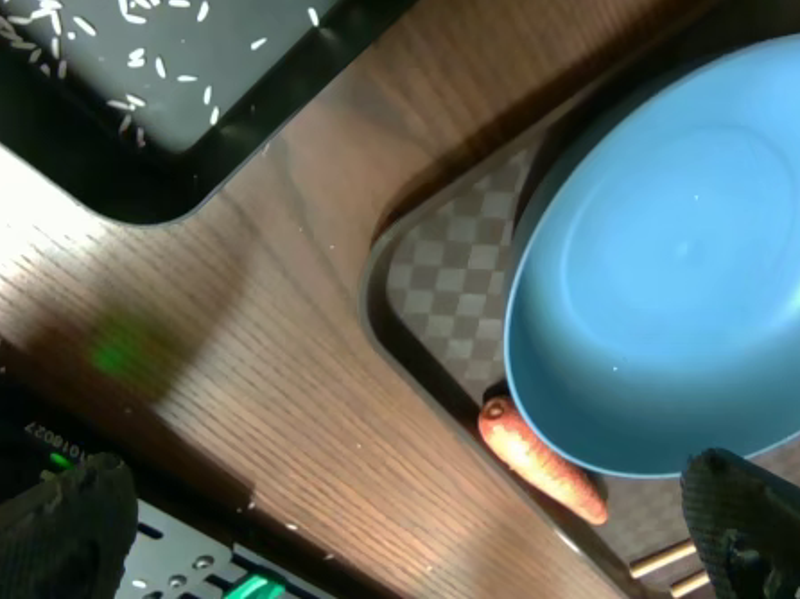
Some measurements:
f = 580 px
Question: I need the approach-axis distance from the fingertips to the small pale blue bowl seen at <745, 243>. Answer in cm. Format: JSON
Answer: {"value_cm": 18.1}

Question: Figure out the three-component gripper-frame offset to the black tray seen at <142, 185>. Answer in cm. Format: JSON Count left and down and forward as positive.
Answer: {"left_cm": 8.9, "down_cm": -1.3, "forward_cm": 12.1}

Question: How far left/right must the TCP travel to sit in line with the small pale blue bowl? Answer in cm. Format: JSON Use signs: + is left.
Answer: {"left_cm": -16.1}

